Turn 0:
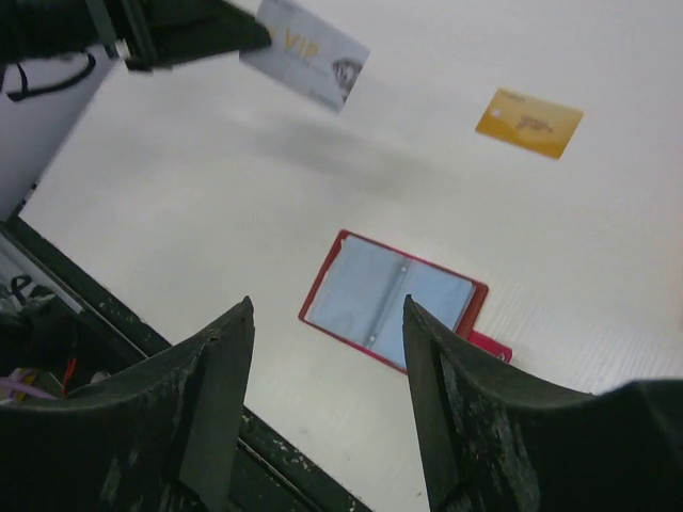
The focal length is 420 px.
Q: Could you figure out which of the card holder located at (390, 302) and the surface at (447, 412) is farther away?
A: Between the card holder located at (390, 302) and the surface at (447, 412), the more distant from the lens is the card holder located at (390, 302).
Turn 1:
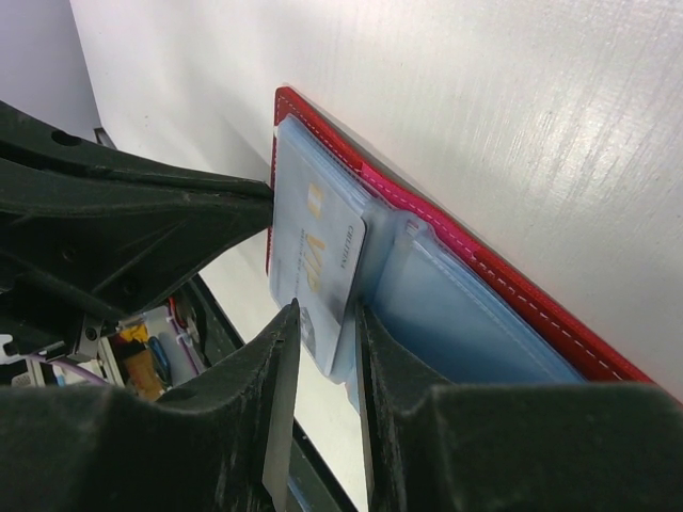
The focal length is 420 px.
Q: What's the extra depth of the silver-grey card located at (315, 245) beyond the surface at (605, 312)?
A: The offset in depth of the silver-grey card located at (315, 245) relative to the surface at (605, 312) is 66 mm.
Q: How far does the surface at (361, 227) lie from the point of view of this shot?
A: The surface at (361, 227) lies at roughly 123 mm from the camera.
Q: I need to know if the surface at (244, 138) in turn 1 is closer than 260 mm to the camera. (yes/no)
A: Yes
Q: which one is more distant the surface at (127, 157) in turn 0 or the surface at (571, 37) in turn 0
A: Of the pair the surface at (127, 157) in turn 0 and the surface at (571, 37) in turn 0, the one farther out is the surface at (127, 157) in turn 0.
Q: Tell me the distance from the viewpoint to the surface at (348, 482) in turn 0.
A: The range from the camera to the surface at (348, 482) in turn 0 is 371 mm.
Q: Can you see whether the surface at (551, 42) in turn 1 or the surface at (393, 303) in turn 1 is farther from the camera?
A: When the surface at (551, 42) in turn 1 and the surface at (393, 303) in turn 1 are compared by camera distance, the farther is the surface at (393, 303) in turn 1.
